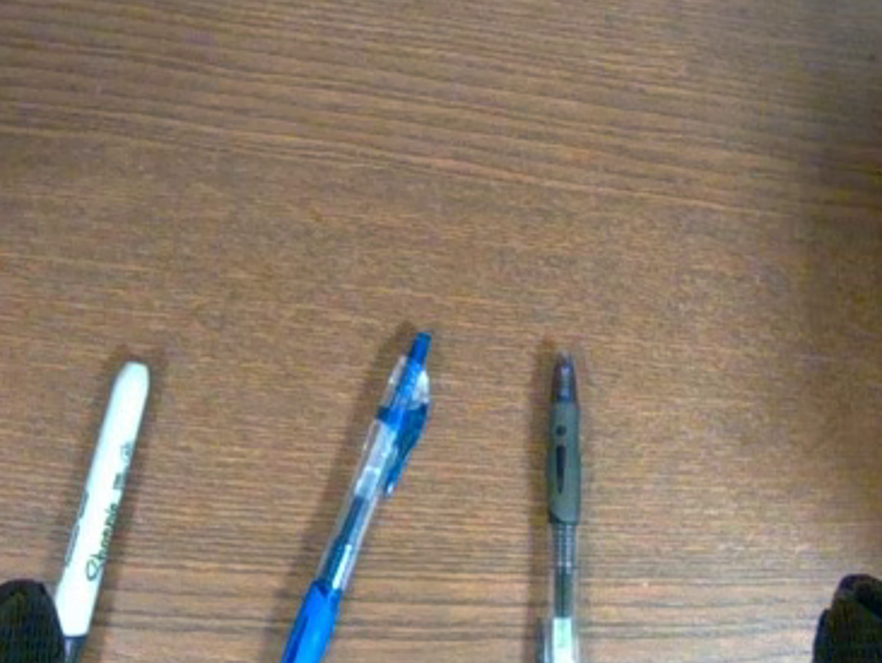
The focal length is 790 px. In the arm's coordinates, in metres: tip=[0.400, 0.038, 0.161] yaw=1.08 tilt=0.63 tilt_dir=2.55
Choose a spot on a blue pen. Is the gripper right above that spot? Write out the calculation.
Blue pen: pixel (406, 403)
Spot straight below the gripper: (413, 530)
Gap right in the picture ≈ -0.003 m
Gap up in the picture ≈ 0.042 m
Picture right, in the arm's axes = (cos(yaw), sin(yaw)) = (cos(1.08), sin(1.08)) = (0.471, 0.882)
Picture up, in the arm's axes = (-sin(yaw), cos(yaw)) = (-0.882, 0.471)
Move = gap right * picture right + gap up * picture up = -0.003 * (0.471, 0.882) + 0.042 * (-0.882, 0.471) = (-0.038, 0.017) m
New position = tip + move = (0.400, 0.038) + (-0.038, 0.017) = (0.362, 0.055) m
Length of the move = sqrt((-0.038)^2 + 0.017^2) = 0.042 m
Lined up (within 0.02 m)? 0.042 >= 0.02, so no
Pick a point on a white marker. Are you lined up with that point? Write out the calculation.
White marker: pixel (78, 584)
Spot straight below the gripper: (413, 530)
Gap right in the picture ≈ -0.104 m
Gap up in the picture ≈ -0.016 m
Picture right, in the arm's axes = (cos(yaw), sin(yaw)) = (cos(1.08), sin(1.08)) = (0.471, 0.882)
Picture up, in the arm's axes = (-sin(yaw), cos(yaw)) = (-0.882, 0.471)
Move = gap right * picture right + gap up * picture up = -0.104 * (0.471, 0.882) + (-0.016) * (-0.882, 0.471) = (-0.035, -0.099) m
New position = tip + move = (0.400, 0.038) + (-0.035, -0.099) = (0.365, -0.061) m
Length of the move = sqrt((-0.035)^2 + (-0.099)^2) = 0.105 m
Lined up (within 0.02 m)? 0.105 >= 0.02, so no
